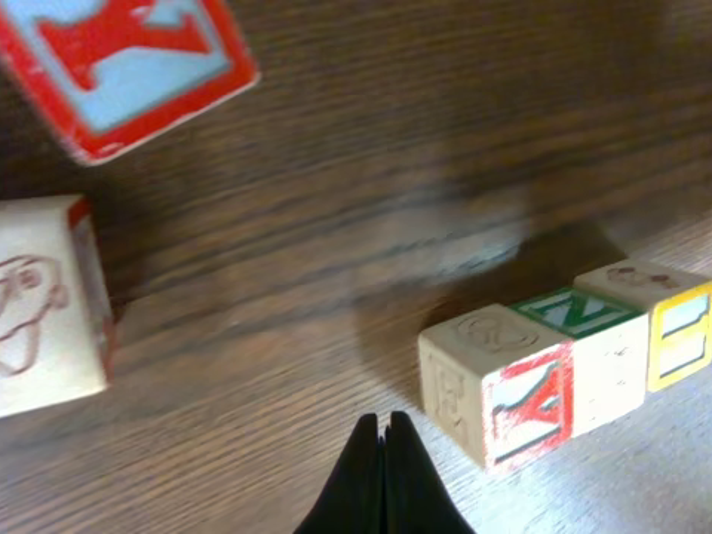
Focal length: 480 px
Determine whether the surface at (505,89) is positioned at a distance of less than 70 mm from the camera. No.
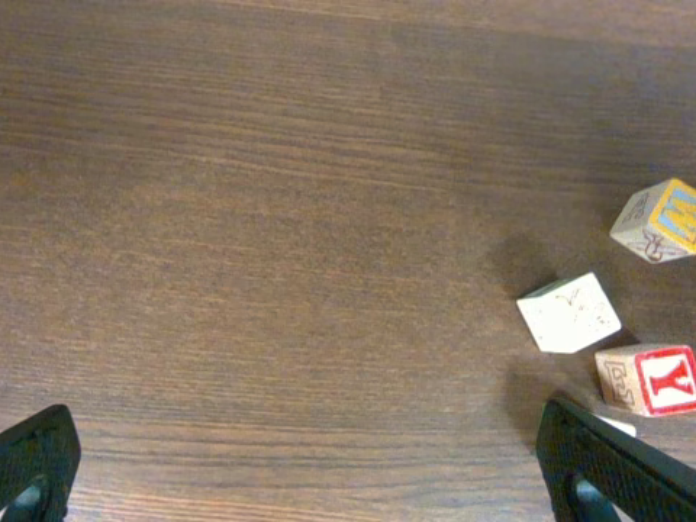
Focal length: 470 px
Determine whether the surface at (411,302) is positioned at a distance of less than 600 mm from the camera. Yes.
